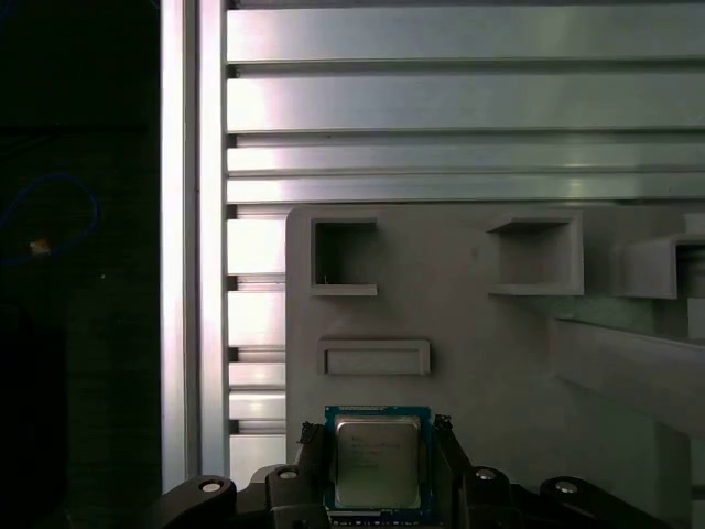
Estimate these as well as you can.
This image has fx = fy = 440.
<question>What's the distance from my viewpoint to pixel [550, 313]?</question>
<answer>Approx. 23.4 centimetres.</answer>
<question>What's the distance from my viewpoint to the cpu @ [376, 462]?</question>
<answer>Approx. 14.2 centimetres.</answer>
<question>What's the distance from my viewpoint to the grey moulded tray @ [496, 364]?</question>
<answer>Approx. 23.4 centimetres.</answer>
<question>What's the distance from my viewpoint to pixel [378, 191]?</question>
<answer>Approx. 24.3 centimetres.</answer>
<question>What's the distance from my viewpoint to pixel [285, 97]?</question>
<answer>Approx. 24.4 centimetres.</answer>
<question>What's the distance from my viewpoint to pixel [422, 266]?</question>
<answer>Approx. 23.5 centimetres.</answer>
<question>How far does pixel [283, 54] lie from the point of view of this shot?</question>
<answer>Approx. 24.5 centimetres.</answer>
